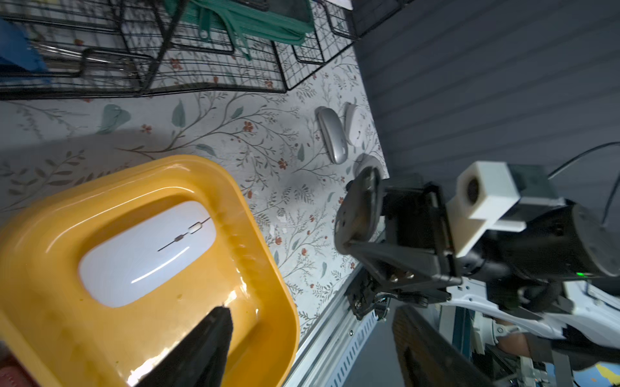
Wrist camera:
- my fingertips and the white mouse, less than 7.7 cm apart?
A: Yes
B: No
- B
